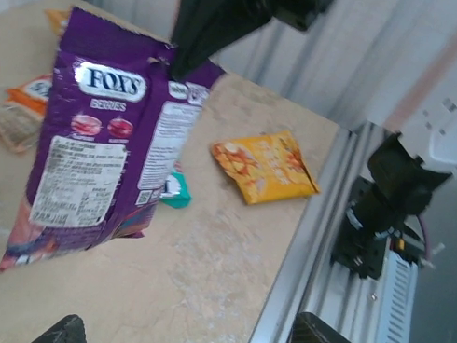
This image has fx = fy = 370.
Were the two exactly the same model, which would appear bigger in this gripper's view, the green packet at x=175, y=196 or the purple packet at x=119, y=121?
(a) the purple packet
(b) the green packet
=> (a)
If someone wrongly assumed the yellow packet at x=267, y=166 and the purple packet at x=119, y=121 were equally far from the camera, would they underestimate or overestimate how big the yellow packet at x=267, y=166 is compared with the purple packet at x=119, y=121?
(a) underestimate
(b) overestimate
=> (a)
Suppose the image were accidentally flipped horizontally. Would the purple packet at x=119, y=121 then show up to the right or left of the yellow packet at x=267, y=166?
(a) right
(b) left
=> (a)
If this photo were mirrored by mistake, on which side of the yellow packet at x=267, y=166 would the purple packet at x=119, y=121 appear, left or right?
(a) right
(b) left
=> (a)
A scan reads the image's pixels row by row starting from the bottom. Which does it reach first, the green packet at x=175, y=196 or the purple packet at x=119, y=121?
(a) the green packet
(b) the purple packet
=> (a)
